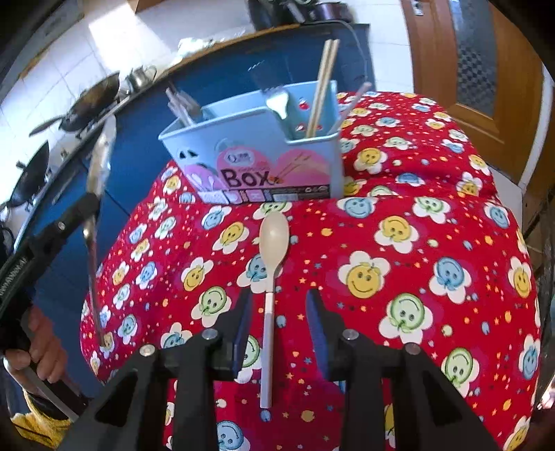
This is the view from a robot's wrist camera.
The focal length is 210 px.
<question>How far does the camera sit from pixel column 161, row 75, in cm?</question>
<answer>43.8 centimeters</answer>
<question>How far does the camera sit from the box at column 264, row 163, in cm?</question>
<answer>19.0 centimeters</answer>
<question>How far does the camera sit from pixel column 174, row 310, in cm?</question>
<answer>18.7 centimeters</answer>
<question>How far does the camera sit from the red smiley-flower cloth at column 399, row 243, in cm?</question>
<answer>15.4 centimeters</answer>
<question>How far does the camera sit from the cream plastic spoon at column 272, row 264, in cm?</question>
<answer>17.9 centimeters</answer>
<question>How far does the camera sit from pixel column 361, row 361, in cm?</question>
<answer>6.2 centimeters</answer>
